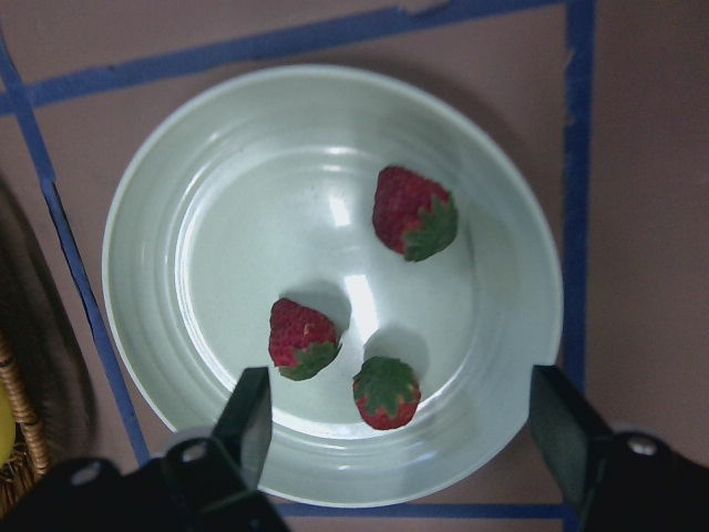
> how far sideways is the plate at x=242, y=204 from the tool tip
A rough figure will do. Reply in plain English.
It comes to 7 cm left.
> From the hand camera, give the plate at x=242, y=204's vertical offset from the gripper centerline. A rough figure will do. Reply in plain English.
Looks like 5 cm up.
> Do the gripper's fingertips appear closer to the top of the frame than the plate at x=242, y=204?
No.
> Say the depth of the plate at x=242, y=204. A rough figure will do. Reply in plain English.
Somewhere near 25 cm.
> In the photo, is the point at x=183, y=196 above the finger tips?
Yes.
